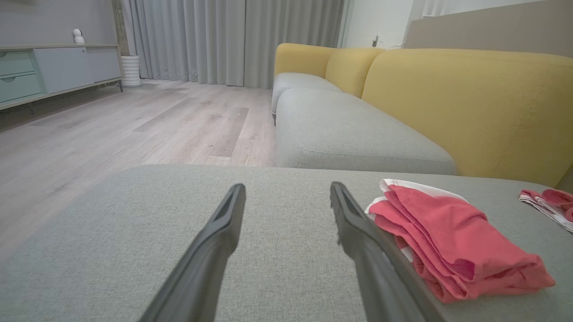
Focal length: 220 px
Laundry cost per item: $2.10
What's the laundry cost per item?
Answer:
The laundry cost is $2.10 per item.
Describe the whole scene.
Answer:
A grey sofa with yellow backrests runs along the right side of a room with a pale wood floor. A folded red and white cloth item lies on the nearest seat, with another partly in view at the right edge. Grey curtains hang at the back, and a low cabinet stands on the left.
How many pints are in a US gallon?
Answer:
There are 8 pints in a US gallon.
Give me the depth of the folded garment seen at 447,233. Measure in centimetres. Reply in plain English.
Answer:
Close to 25.6 cm.
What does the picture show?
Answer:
A gripper's two dark fingers reach over a grey sofa seat with folded red fabric on it, in a living room.
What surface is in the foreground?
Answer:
It's a grey upholstered sofa seat.
